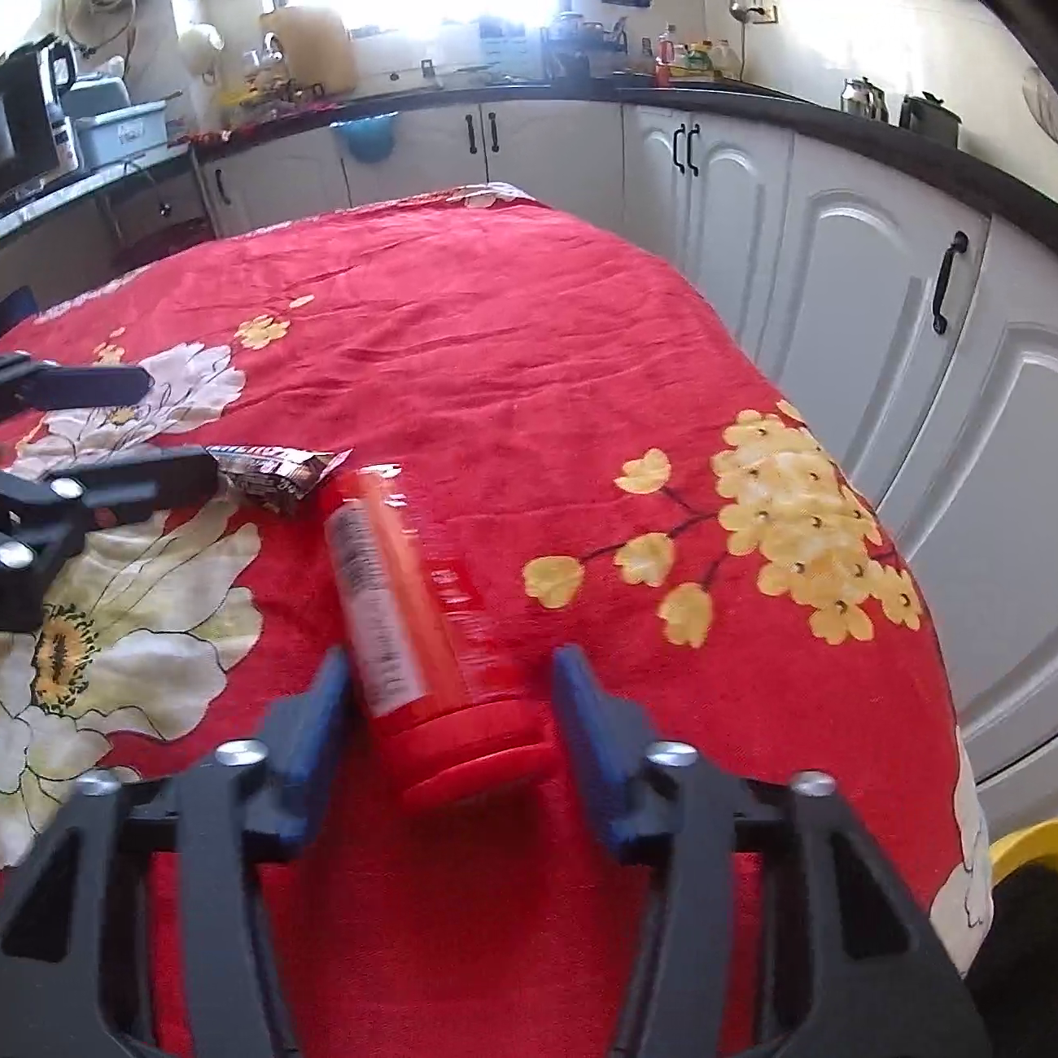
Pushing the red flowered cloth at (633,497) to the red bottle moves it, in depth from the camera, closer
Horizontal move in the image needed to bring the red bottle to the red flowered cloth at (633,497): right.
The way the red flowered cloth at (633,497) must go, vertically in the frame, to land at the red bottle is down.
